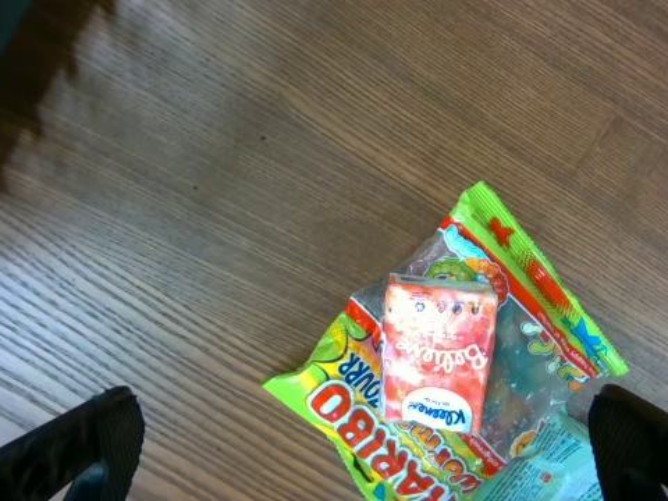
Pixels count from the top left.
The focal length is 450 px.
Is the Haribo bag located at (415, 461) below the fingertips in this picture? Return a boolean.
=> true
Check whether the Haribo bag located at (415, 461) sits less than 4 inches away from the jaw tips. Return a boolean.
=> false
